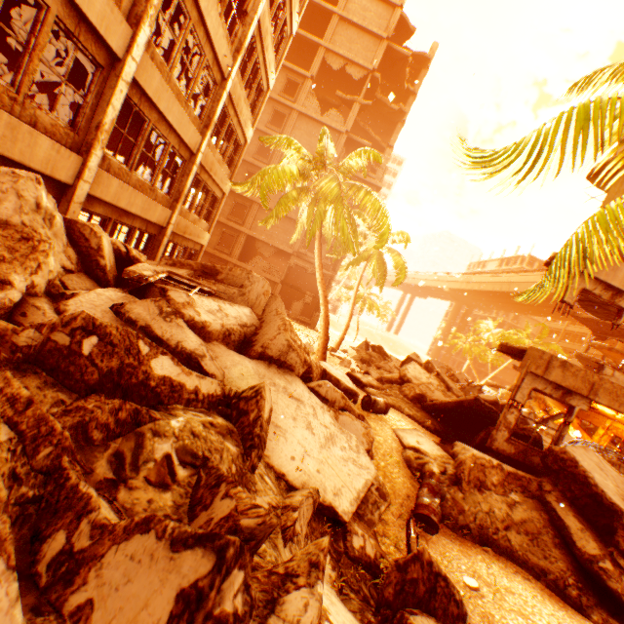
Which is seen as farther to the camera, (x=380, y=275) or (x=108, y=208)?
(x=380, y=275)

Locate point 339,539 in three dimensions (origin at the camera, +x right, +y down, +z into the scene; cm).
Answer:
(40, 330, 452)

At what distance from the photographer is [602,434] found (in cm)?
1978

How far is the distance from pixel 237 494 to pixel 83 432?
160cm

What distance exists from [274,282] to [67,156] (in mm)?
24191

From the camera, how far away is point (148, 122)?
29.3ft

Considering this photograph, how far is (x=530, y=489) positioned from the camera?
750 cm

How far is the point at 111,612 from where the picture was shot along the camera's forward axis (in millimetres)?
1712

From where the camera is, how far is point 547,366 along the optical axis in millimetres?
8484

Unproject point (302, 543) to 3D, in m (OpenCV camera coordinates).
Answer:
(-0.11, 2.71, 3.65)

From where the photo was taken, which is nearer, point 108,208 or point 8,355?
point 8,355

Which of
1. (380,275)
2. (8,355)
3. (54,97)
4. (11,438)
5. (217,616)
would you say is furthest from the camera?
(380,275)

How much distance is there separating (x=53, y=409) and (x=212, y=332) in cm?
363

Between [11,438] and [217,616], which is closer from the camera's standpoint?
[217,616]

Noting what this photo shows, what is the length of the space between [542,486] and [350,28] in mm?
37686

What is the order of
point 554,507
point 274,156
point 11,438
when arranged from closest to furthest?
point 11,438 → point 554,507 → point 274,156

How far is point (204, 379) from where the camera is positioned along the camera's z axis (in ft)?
14.4

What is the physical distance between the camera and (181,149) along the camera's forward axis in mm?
11086

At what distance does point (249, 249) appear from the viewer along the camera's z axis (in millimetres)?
34938

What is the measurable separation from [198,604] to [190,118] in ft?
42.1

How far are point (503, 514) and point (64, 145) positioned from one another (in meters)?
12.4

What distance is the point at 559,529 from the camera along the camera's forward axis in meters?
6.62

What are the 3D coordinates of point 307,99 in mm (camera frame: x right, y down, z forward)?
(-415, -20051, 29500)
